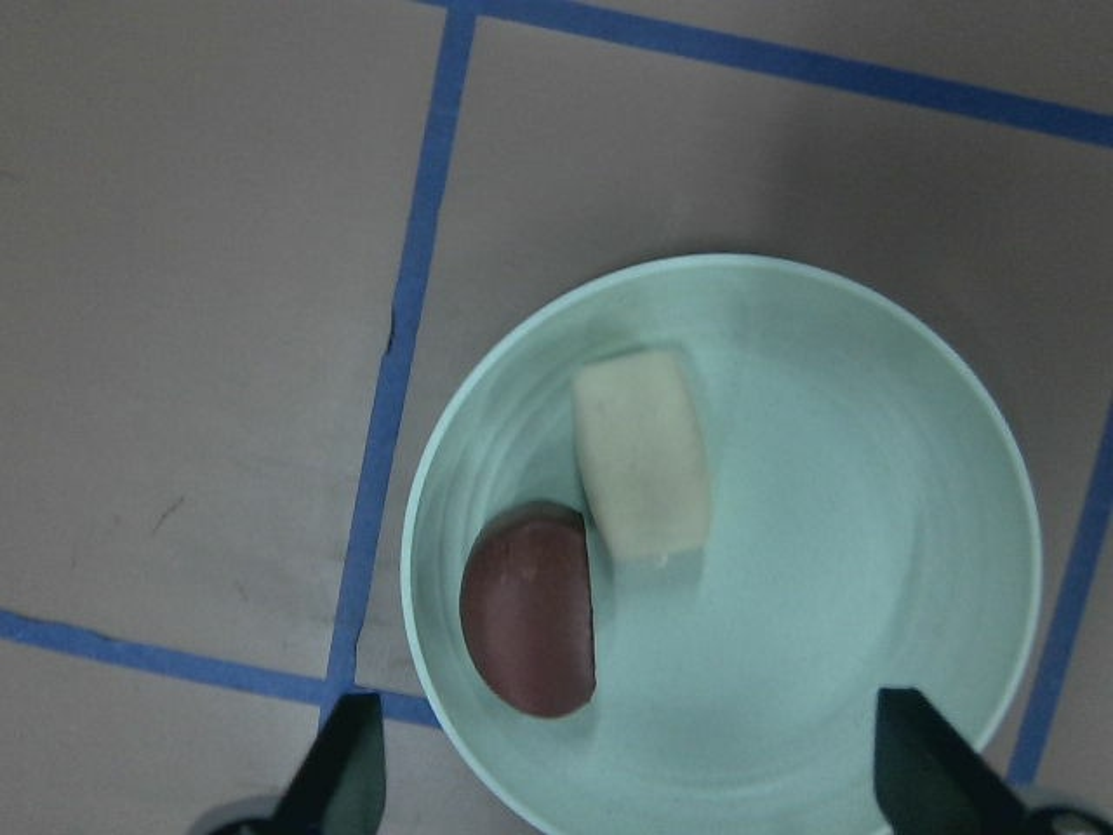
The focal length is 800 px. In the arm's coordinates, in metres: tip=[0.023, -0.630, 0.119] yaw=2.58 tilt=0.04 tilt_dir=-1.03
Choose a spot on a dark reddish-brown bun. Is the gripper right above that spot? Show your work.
Dark reddish-brown bun: pixel (531, 611)
Going straight down, the gripper lands at: (608, 558)
Error right in the picture ~ -0.023 m
Error up in the picture ~ -0.004 m
Picture right, in the arm's axes = (cos(yaw), sin(yaw)) = (cos(2.58), sin(2.58)) = (-0.846, 0.533)
Picture up, in the arm's axes = (-sin(yaw), cos(yaw)) = (-0.533, -0.846)
Move = error right * picture right + error up * picture up = -0.023 * (-0.846, 0.533) + (-0.004) * (-0.533, -0.846) = (0.022, -0.009) m
Goal = tip + move = (0.023, -0.630) + (0.022, -0.009) = (0.045, -0.639) m
Length of the move = sqrt(0.022**2 + (-0.009)**2) = 0.024 m
Lined up (within 0.02 m)? 0.024 >= 0.02, so no
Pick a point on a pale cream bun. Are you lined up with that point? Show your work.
Pale cream bun: pixel (646, 453)
Going straight down, the gripper lands at: (608, 558)
Error right in the picture ~ 0.012 m
Error up in the picture ~ 0.038 m
Picture right, in the arm's axes = (cos(yaw), sin(yaw)) = (cos(2.58), sin(2.58)) = (-0.846, 0.533)
Picture up, in the arm's axes = (-sin(yaw), cos(yaw)) = (-0.533, -0.846)
Move = error right * picture right + error up * picture up = 0.012 * (-0.846, 0.533) + 0.038 * (-0.533, -0.846) = (-0.030, -0.026) m
Goal = tip + move = (0.023, -0.630) + (-0.030, -0.026) = (-0.007, -0.656) m
Length of the move = sqrt((-0.030)**2 + (-0.026)**2) = 0.040 m
Lined up (within 0.02 m)? 0.040 >= 0.02, so no
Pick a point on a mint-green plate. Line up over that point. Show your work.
Mint-green plate: pixel (833, 574)
Going straight down, the gripper lands at: (608, 558)
Error right in the picture ~ 0.076 m
Error up in the picture ~ -0.005 m
Picture right, in the arm's axes = (cos(yaw), sin(yaw)) = (cos(2.58), sin(2.58)) = (-0.846, 0.533)
Picture up, in the arm's axes = (-sin(yaw), cos(yaw)) = (-0.533, -0.846)
Move = error right * picture right + error up * picture up = 0.076 * (-0.846, 0.533) + (-0.005) * (-0.533, -0.846) = (-0.062, 0.045) m
Goal = tip + move = (0.023, -0.630) + (-0.062, 0.045) = (-0.039, -0.585) m
Length of the move = sqrt((-0.062)**2 + 0.045**2) = 0.077 m
Lined up before moving (within 0.02 m)? 0.077 >= 0.02, so no
